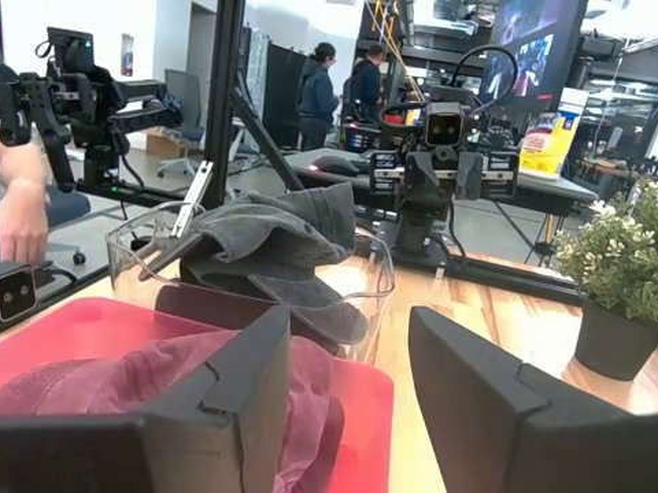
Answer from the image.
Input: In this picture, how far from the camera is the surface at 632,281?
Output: 45.0 cm
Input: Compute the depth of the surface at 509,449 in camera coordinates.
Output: 6.4 cm
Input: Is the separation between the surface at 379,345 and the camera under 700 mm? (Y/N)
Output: Y
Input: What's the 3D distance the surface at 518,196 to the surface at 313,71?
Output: 301.3 cm
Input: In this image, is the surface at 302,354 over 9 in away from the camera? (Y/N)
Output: Y
